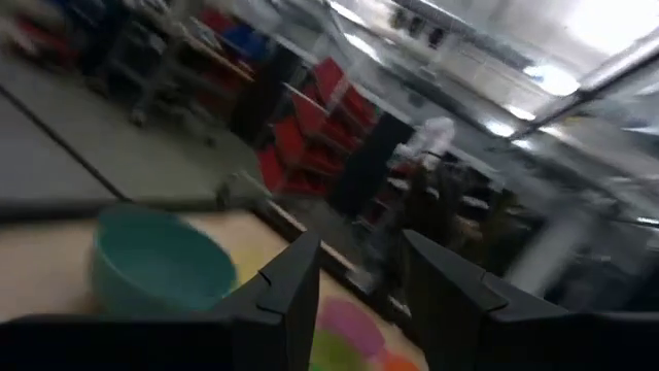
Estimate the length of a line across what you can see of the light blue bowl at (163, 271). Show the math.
Actual size ≈ 14.5 cm
Opposite edges: (92, 261), (231, 261)
Size in the image = 231 - 92 = 139 px
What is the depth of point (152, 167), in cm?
256.5
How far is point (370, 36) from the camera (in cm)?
459.9
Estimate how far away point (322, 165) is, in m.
3.576
